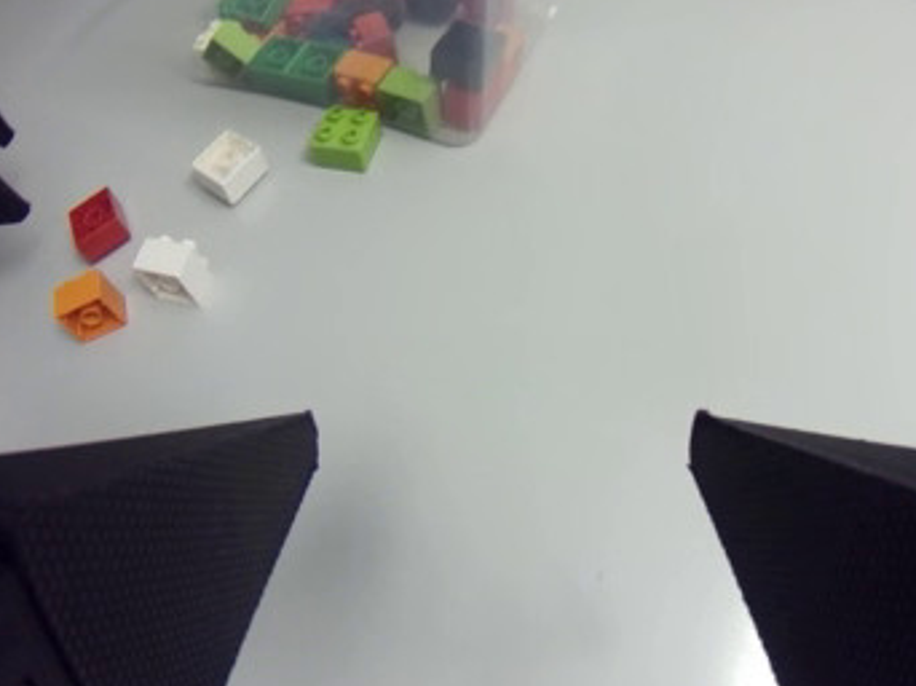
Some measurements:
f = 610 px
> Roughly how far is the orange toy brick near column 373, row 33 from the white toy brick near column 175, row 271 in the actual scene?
6.1 inches
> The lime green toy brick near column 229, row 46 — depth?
13.3 inches
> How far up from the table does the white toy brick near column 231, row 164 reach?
0.9 inches
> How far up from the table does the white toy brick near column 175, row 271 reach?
1.2 inches
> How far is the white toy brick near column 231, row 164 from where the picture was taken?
12.4 inches
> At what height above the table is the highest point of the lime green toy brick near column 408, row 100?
1.9 inches
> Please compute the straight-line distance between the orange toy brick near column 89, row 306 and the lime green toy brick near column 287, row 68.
7.2 inches
